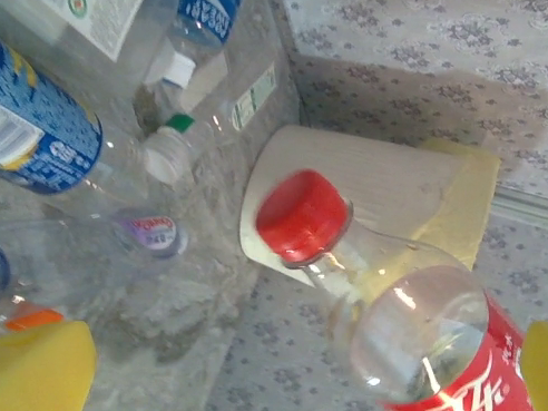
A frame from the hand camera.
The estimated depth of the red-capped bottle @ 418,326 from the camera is 15.0 cm.
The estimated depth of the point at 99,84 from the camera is 25.5 cm.
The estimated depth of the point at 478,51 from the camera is 48.0 cm.
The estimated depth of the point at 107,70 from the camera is 24.9 cm.
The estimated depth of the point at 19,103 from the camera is 19.8 cm.
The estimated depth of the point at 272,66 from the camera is 41.8 cm.
